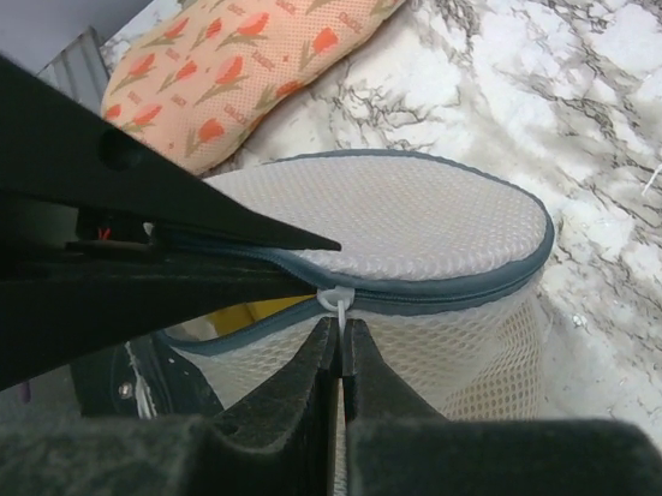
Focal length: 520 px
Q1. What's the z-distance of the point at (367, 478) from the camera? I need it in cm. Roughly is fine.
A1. 3

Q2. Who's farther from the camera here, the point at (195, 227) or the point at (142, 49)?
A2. point at (142, 49)

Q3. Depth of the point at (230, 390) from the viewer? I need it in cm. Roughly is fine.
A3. 17

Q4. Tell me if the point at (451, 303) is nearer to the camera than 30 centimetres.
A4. yes

